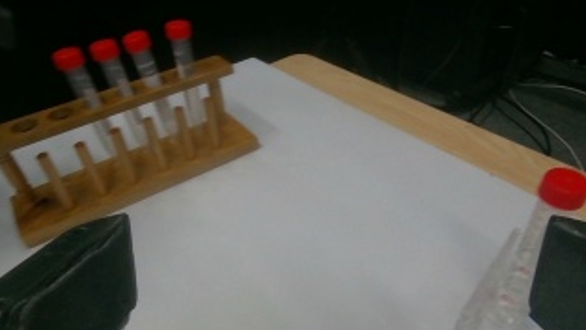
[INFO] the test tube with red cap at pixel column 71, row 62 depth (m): 0.333
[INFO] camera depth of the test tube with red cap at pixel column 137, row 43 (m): 0.354
